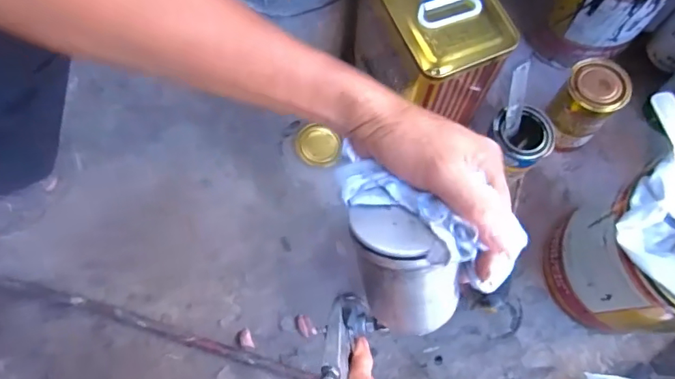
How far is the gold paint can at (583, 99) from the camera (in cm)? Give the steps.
Endpoints: (555, 148), (629, 76)
Physical size: about 13.4 cm
Size in the image = sqrt((629 - 555)^2 + (148 - 76)^2) = 103 px
Focal length: about 500 px
Distance from the camera = focal length * physical size / size in the image = 500 * 13.4 / 103 = 65.0 cm
